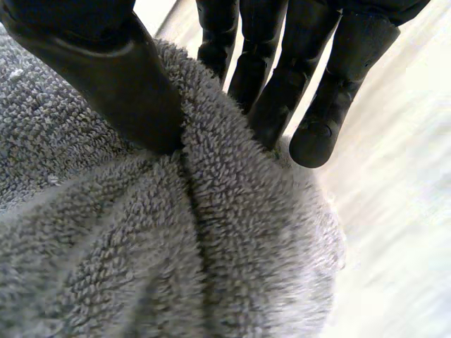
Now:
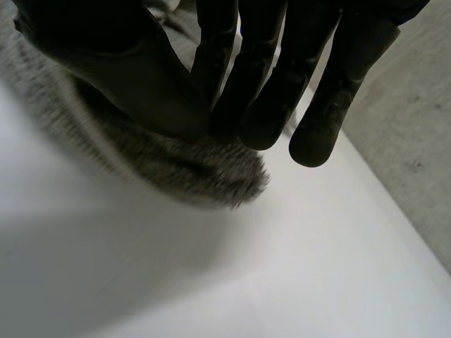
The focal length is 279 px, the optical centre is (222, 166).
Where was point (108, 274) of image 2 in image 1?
out of view
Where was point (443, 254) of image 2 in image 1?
out of view
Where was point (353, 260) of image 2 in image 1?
out of view
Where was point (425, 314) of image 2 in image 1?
out of view
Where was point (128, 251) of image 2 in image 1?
out of view
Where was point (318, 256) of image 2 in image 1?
out of view
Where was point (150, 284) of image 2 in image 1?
out of view
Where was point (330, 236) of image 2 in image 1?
out of view
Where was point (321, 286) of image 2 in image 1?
out of view
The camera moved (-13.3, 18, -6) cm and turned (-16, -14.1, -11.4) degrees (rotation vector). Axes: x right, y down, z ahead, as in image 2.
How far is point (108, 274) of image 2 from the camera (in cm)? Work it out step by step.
Match in image 1: out of view, so can't triangulate
Estimated depth ≈ 10.9 cm
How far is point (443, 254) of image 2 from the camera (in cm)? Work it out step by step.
Match in image 1: out of view, so can't triangulate
Estimated depth ≈ 51.7 cm
